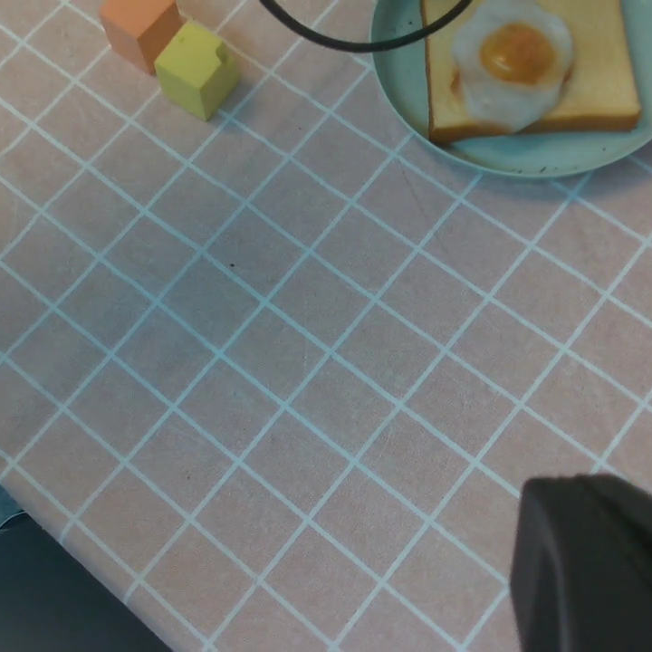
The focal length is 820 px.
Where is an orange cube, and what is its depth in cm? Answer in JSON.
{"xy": [134, 42], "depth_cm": 50.2}
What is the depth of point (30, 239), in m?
0.502
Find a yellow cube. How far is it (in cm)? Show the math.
Position in the image: (198, 73)
Edges: (173, 102), (221, 39)
Apparent size = sqrt((221 - 173)^2 + (102 - 39)^2) = 79 px
Real size: about 4.7 cm
Distance = focal length * real size / apparent size = 820 * 4.7 / 79 = 48.8 cm
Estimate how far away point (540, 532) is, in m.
0.095
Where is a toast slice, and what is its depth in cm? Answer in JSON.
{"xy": [597, 107], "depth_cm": 46.5}
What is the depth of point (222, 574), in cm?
42.8
